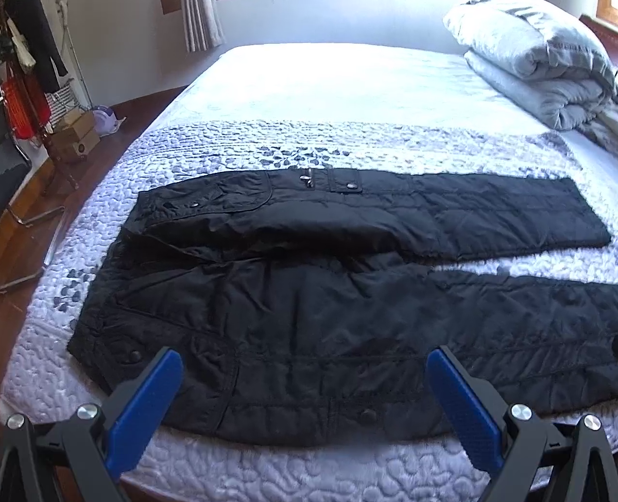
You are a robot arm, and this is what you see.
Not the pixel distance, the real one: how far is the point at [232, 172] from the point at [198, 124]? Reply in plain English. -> I get 33.3 cm.
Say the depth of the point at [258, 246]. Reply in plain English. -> Its depth is about 39.5 cm.
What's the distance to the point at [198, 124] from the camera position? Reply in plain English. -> Estimated at 75.2 cm.
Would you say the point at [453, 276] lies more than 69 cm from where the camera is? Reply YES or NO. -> NO
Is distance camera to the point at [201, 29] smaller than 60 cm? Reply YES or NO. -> NO
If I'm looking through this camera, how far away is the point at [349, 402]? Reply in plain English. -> Somewhere near 28.3 cm.
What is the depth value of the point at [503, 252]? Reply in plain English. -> Close to 40.8 cm.
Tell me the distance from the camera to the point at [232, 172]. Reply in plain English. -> The point at [232, 172] sits about 55.1 cm away.
